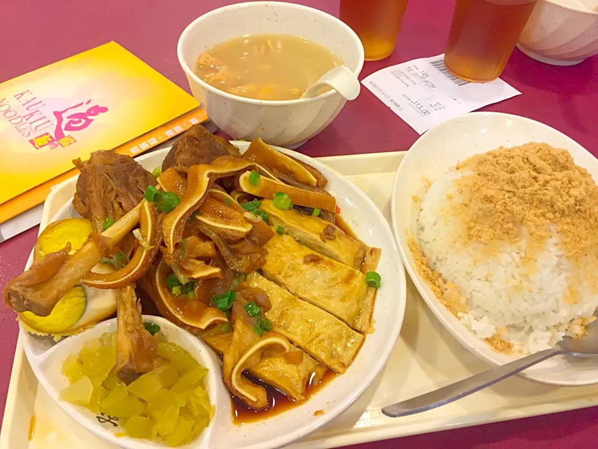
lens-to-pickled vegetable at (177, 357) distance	32.2 centimeters
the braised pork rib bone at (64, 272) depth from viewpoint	30.1 centimeters
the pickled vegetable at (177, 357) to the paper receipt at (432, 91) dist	33.5 centimeters
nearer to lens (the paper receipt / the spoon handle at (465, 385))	the spoon handle
